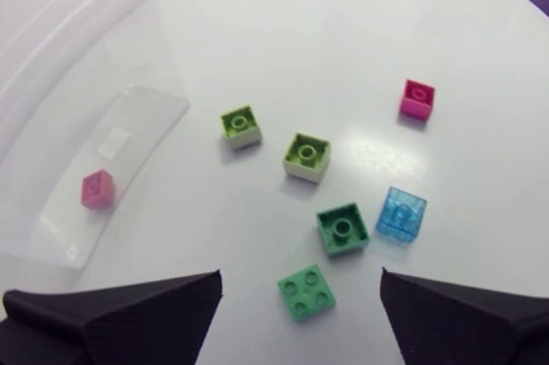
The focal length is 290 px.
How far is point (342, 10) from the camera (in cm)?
35.8
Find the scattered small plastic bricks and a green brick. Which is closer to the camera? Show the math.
Scattered small plastic bricks: pixel (339, 230), depth ≈ 21.7 cm
Green brick: pixel (306, 291), depth ≈ 19.3 cm
Comparison: 19.3 < 21.7
Closer to the camera: green brick
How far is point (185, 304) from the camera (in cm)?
7.7
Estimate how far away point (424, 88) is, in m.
0.259
